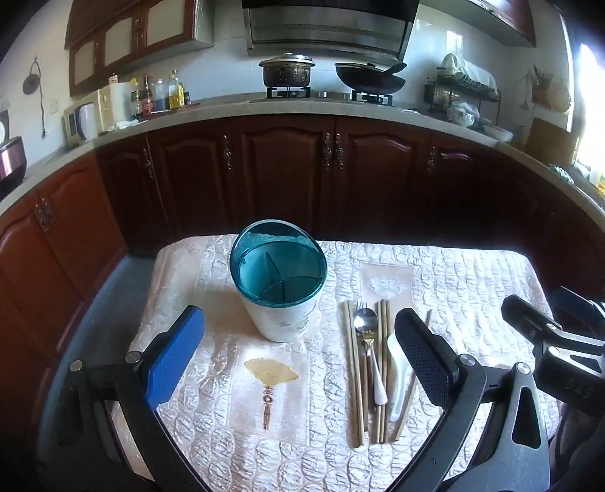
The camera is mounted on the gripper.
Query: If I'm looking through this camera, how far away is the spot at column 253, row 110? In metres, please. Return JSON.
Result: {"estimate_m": 0.736}
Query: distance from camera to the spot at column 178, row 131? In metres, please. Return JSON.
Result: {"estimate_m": 0.780}
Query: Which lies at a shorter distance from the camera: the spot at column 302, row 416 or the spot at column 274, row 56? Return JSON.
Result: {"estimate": "spot at column 302, row 416"}
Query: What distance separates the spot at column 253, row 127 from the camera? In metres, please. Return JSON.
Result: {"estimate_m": 0.790}
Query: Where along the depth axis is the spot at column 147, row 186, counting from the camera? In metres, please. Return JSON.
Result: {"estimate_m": 0.925}
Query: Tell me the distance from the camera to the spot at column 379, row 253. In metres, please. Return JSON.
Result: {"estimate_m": 0.416}
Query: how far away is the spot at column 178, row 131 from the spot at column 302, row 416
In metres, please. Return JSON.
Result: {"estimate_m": 1.011}
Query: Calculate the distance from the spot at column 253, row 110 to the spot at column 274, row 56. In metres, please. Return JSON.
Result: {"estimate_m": 0.652}
